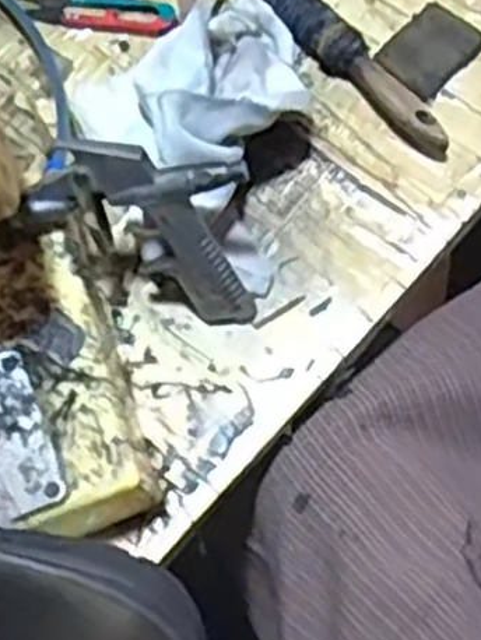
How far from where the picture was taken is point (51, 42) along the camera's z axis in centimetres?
57.6

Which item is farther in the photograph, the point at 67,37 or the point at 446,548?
the point at 67,37

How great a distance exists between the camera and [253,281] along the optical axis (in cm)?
49.4

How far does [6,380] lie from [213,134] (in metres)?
0.150

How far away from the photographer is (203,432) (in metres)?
0.482

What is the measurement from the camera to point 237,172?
43.4 centimetres

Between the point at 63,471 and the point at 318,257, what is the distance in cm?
17.2

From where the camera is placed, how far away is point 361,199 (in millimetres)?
516

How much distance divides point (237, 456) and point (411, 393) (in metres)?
0.093

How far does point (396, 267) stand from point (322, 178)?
0.218ft

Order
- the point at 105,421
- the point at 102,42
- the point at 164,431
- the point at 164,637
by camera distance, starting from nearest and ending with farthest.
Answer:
the point at 164,637 < the point at 105,421 < the point at 164,431 < the point at 102,42

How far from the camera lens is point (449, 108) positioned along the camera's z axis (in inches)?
20.80

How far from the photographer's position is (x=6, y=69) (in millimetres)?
572

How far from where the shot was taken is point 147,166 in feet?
1.426

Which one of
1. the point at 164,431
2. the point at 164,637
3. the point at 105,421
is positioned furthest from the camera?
the point at 164,431

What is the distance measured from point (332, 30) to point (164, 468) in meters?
0.254

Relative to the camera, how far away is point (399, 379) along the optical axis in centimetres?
49.8

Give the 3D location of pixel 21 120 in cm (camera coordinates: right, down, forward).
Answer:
(-10.9, -10.0, 49.0)

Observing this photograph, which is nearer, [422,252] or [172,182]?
[172,182]

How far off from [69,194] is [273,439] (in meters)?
0.151

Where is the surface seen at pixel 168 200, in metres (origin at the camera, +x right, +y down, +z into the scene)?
(-0.033, -0.054, 0.443)

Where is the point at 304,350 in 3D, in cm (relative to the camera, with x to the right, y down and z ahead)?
(3.2, 1.5, 48.9)

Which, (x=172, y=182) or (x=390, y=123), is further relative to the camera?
(x=390, y=123)
